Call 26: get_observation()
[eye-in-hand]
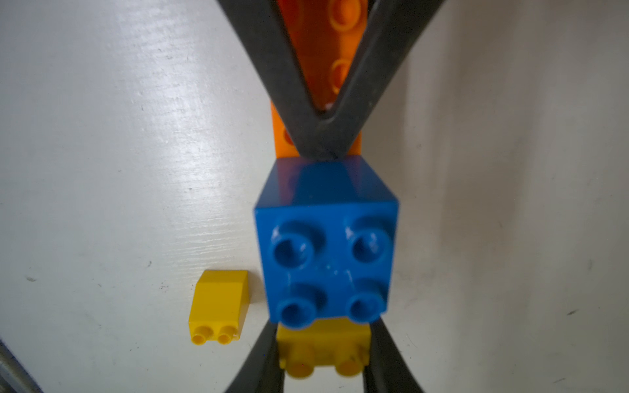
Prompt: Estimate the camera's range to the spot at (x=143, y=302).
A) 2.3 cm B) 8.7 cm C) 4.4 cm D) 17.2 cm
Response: D) 17.2 cm

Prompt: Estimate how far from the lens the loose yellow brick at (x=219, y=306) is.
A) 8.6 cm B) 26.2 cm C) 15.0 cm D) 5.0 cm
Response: C) 15.0 cm

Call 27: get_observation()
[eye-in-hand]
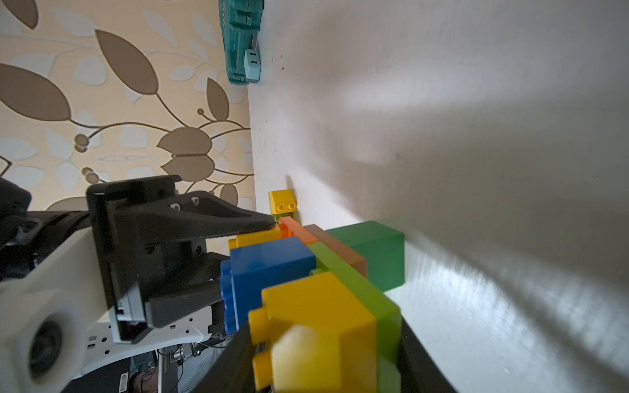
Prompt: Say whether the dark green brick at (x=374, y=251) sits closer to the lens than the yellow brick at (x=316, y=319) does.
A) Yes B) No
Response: B) No

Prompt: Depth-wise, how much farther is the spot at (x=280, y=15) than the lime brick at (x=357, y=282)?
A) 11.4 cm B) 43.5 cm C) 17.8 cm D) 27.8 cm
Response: C) 17.8 cm

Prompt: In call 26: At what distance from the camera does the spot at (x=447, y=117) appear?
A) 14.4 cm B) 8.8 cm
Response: A) 14.4 cm

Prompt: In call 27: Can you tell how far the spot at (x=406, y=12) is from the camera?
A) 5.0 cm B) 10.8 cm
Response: B) 10.8 cm

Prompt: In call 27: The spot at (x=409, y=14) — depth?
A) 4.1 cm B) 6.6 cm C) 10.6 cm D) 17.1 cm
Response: C) 10.6 cm

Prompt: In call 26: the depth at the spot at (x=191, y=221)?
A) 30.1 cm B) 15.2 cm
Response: B) 15.2 cm

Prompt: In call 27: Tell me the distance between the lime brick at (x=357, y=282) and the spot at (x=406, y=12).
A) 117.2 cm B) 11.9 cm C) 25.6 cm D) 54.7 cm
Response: B) 11.9 cm

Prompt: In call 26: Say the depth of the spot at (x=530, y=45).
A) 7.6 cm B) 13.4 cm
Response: B) 13.4 cm

